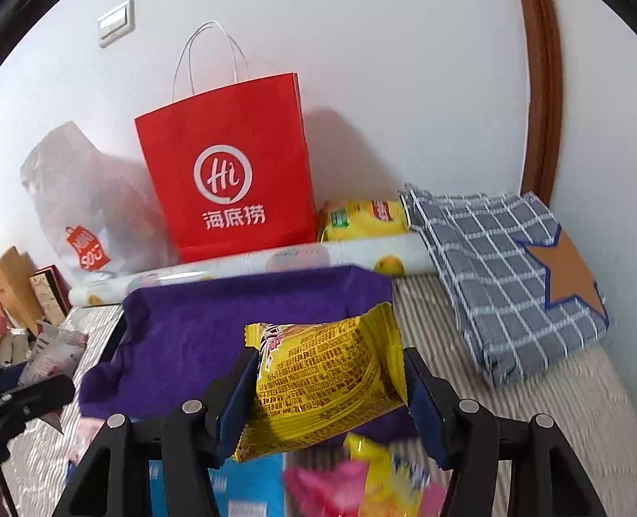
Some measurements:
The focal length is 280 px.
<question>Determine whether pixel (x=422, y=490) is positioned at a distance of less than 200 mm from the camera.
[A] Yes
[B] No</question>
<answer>A</answer>
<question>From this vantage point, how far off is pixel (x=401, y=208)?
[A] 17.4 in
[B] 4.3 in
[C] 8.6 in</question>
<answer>A</answer>
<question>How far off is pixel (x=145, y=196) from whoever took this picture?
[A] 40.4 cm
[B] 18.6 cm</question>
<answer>A</answer>
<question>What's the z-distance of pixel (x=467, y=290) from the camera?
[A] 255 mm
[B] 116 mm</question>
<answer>A</answer>
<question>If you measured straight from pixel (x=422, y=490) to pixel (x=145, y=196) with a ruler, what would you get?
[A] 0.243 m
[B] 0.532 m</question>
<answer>B</answer>
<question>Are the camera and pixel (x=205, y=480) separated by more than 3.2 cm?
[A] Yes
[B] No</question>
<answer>A</answer>
